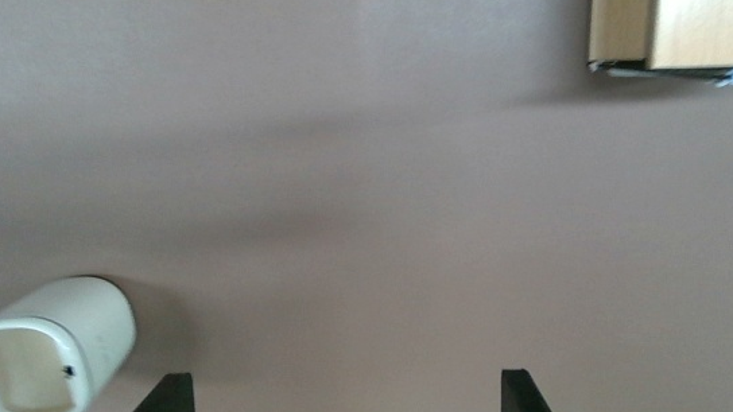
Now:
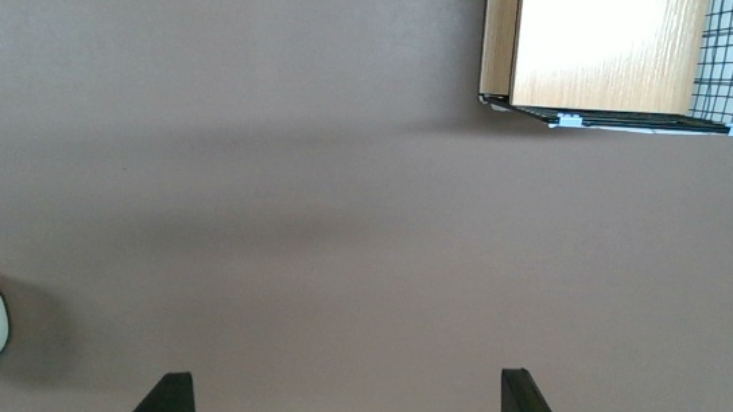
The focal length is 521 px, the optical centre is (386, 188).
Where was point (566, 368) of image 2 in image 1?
[684, 332]
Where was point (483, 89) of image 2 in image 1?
[593, 56]
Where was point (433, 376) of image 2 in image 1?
[549, 348]
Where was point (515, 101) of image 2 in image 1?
[655, 64]
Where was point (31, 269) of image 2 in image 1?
[152, 270]
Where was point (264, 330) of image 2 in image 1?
[380, 314]
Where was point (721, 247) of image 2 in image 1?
out of view
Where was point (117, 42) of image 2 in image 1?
[223, 40]
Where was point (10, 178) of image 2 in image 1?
[127, 183]
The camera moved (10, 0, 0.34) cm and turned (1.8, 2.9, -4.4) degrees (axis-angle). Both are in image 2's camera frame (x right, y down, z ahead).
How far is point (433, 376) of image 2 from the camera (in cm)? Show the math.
Match in image 1: (549, 348)
Lens distortion: small
Without the rotation = (549, 348) rotated by (-1.8, -2.9, 4.4) degrees = (509, 375)
Parallax in x = 509 − 433 = 76 px
Pixels from centre = 509 − 386 = 123 px
Depth = (focal length × move right − pixels from centre × move ahead) ÷ parallax = (521 × 10 − 123 × 0.34) ÷ 76 = (5210 − 41.82) ÷ 76 = 5168.18 ÷ 76 = 68.0 cm
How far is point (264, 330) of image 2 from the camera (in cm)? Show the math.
Match in image 1: (380, 314)
Lens distortion: small
Without the rotation = (380, 314) rotated by (-1.8, -2.9, 4.4) degrees = (343, 330)
Parallax in x = 343 − 264 = 79 px
Pixels from centre = 343 − 386 = -43 px
Depth = (focal length × move right − pixels from centre × move ahead) ÷ parallax = (521 × 10 − (-43) × 0.34) ÷ 79 = (5210 − (-14.62)) ÷ 79 = 5224.62 ÷ 79 = 66.1 cm
